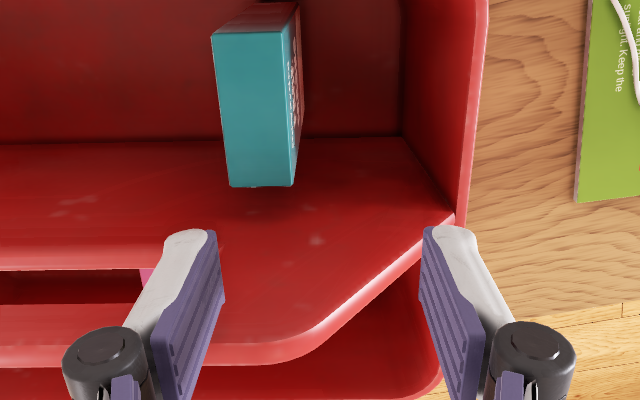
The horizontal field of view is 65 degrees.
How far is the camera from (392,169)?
0.301 metres

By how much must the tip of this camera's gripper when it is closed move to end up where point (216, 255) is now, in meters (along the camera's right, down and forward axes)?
(-0.029, -0.008, 0.006)

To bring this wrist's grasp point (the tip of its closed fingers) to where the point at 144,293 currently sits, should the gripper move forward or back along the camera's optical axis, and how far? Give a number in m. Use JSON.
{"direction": "back", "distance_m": 0.019}

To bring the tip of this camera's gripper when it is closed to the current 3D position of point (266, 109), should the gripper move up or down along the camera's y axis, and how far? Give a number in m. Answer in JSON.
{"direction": "up", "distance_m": 0.063}

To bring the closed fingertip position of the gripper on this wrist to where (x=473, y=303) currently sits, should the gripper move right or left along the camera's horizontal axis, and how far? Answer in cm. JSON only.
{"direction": "right", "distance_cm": 3.3}

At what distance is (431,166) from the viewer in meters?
0.287

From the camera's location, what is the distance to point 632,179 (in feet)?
1.189

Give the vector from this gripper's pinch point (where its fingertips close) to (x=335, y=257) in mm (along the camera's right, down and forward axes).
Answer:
(7, 1, 83)

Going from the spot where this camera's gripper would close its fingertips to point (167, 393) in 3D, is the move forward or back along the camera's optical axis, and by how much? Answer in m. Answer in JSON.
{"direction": "back", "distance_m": 0.026}

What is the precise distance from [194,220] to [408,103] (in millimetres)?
161

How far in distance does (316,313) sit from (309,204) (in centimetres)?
8.8

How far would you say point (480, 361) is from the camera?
103mm

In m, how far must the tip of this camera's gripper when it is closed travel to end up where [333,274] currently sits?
0.072

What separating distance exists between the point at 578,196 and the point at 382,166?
6.50 inches

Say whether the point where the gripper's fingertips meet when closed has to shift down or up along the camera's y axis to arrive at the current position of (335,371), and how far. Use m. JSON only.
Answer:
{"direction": "down", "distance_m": 0.088}

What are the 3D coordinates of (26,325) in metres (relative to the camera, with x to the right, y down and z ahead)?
(-0.106, 0.046, 0.183)

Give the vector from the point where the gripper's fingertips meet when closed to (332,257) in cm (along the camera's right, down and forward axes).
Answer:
(0.5, 0.1, 8.3)

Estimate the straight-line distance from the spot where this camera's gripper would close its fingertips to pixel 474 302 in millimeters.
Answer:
42

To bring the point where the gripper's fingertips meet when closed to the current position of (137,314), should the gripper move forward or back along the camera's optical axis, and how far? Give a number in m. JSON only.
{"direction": "back", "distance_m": 0.026}

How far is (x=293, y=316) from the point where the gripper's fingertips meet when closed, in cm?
5.3
